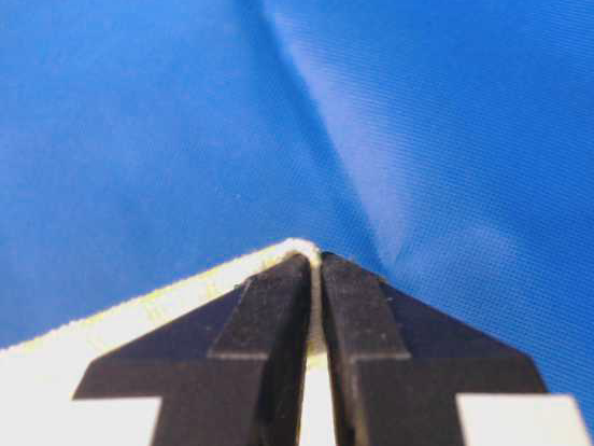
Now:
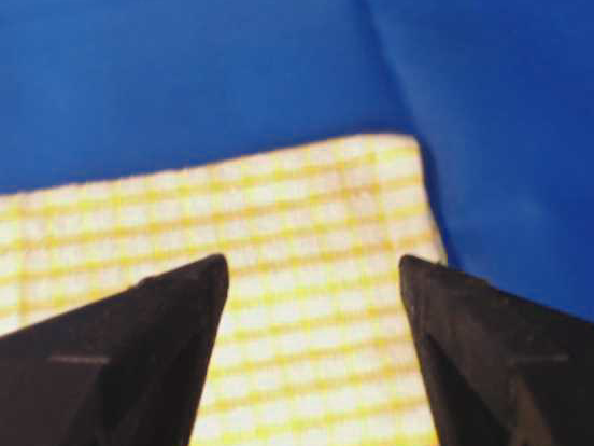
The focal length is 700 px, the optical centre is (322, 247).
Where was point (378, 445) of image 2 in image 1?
out of view
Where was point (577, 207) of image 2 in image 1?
[556, 222]
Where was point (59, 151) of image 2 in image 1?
out of view
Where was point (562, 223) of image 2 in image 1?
[538, 247]
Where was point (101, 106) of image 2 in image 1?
out of view
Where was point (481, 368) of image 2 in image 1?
on the gripper
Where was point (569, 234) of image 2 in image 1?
[550, 260]
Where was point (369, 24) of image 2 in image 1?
[263, 14]
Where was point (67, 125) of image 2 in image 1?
out of view
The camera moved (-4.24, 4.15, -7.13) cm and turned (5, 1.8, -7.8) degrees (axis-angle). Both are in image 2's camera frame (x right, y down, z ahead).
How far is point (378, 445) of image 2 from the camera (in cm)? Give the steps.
Same point in image 1: out of view, so can't triangulate
Estimated depth ≈ 27.2 cm
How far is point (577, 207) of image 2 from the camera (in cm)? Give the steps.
Same point in image 1: (556, 222)
Lens distortion: small
Without the rotation = (556, 222) rotated by (-5, -1.8, 7.8) degrees = (530, 313)
Parallax in y = 313 − 207 = 106 px
Pixels from centre = 313 − 247 = 66 px
Depth = (focal length × move down − pixels from centre × move ahead) / parallax = (700 × 4.15 − 66 × (-7.13)) / 106 = (2905 − (-470.58)) / 106 = 3375.58 / 106 = 31.8 cm
